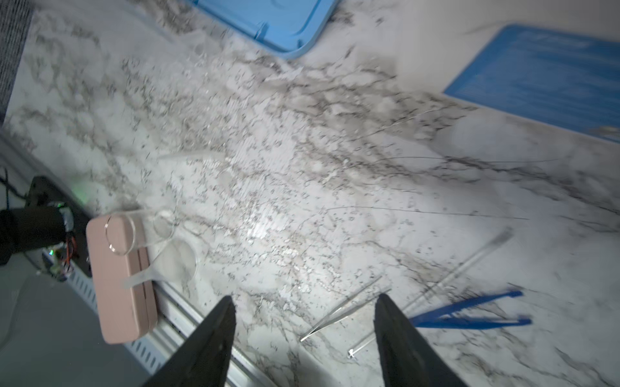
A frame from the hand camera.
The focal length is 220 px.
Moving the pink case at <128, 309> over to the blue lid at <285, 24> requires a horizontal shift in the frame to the right.
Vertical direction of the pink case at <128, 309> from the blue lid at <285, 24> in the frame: down
